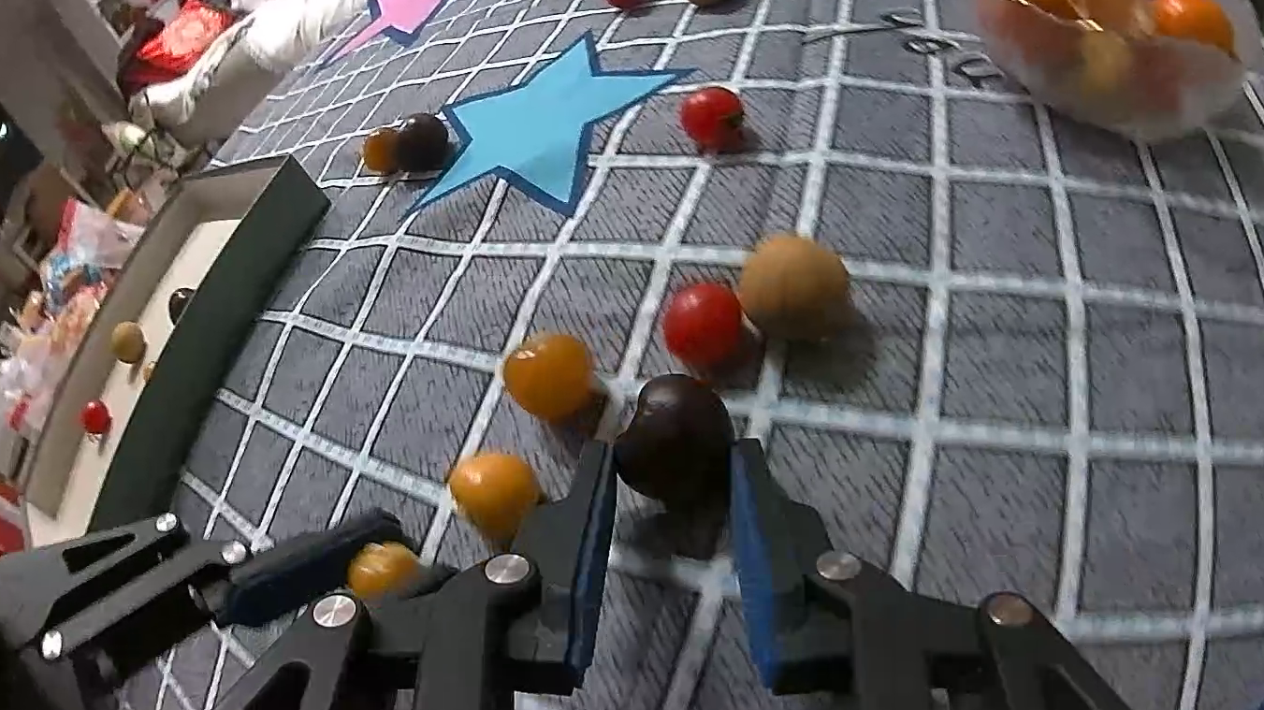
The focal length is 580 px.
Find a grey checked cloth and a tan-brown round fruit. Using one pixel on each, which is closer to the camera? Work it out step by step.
Grey checked cloth: at (1126, 392), depth ≈ 10.8 cm
Tan-brown round fruit: at (793, 282), depth ≈ 13.0 cm
Comparison: 10.8 < 13.0
Closer: grey checked cloth
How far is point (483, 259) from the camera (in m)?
0.197
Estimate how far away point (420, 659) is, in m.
0.060
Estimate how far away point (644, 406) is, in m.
0.121
